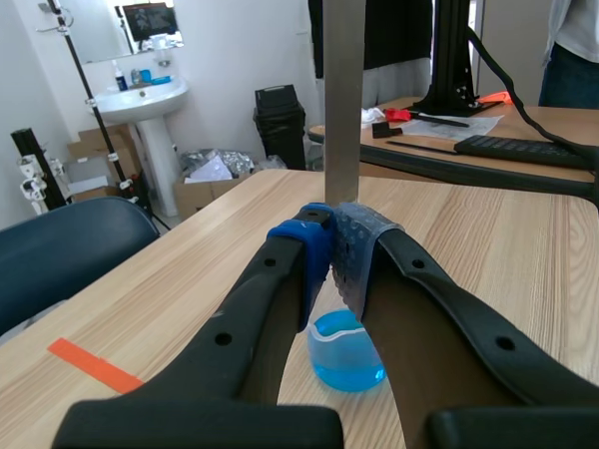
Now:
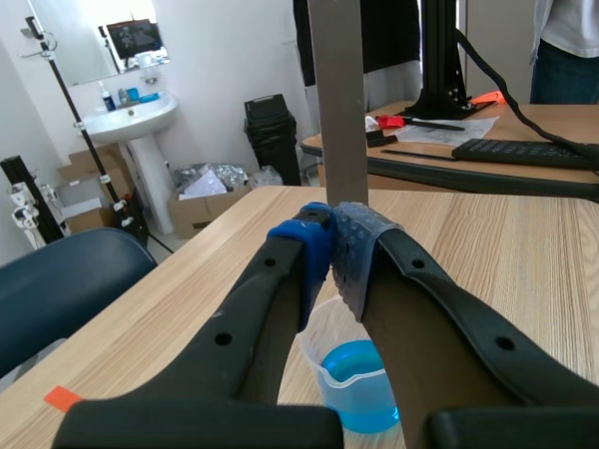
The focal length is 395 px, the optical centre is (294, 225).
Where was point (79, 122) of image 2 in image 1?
[91, 99]
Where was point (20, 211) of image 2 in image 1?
[28, 182]
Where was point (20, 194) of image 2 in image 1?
[29, 165]
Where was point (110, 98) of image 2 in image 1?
[122, 78]
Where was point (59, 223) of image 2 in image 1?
[65, 197]
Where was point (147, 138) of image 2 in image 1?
[156, 120]
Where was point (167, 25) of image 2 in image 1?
[183, 9]
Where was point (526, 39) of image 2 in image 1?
[540, 41]
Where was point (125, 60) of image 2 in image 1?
[139, 42]
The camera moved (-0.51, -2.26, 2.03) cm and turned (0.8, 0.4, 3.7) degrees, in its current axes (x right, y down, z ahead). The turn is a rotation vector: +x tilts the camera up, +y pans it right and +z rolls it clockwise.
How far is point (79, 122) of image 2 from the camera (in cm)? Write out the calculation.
In image 1: (91, 99)
Lens distortion: small
Corrected for the turn = (91, 99) rotated by (-0.8, -0.4, -3.7) degrees = (81, 118)
Parallax in y = 118 − 122 = -4 px, too small to triangulate
Depth ≈ 169.6 cm
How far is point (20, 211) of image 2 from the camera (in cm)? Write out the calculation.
In image 1: (28, 182)
Lens distortion: small
Corrected for the turn = (28, 182) rotated by (-0.8, -0.4, -3.7) degrees = (22, 205)
Parallax in y = 205 − 211 = -6 px, too small to triangulate
Depth ≈ 153.9 cm
